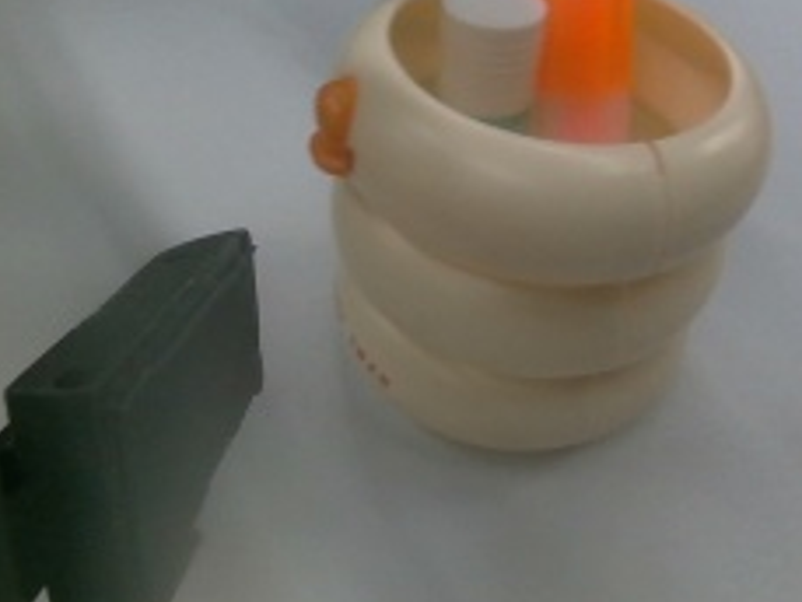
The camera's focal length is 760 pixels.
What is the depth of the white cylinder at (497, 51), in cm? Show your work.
Real size ~ 2.3 cm
Opposite edges: (442, 47), (536, 54)
Size in the image = sqrt((536 - 442)**2 + (54 - 47)**2) = 94 px
Depth = focal length * real size / size in the image = 760 * 2.3 / 94 = 18.6 cm
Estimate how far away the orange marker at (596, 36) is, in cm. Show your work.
Real size ~ 2.2 cm
Opposite edges: (544, 36), (632, 36)
Size in the image = 632 - 544 = 88 px
Depth = focal length * real size / size in the image = 760 * 2.2 / 88 = 19.0 cm
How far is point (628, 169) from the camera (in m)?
0.143
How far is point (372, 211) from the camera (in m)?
0.174
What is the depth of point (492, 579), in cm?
18.2
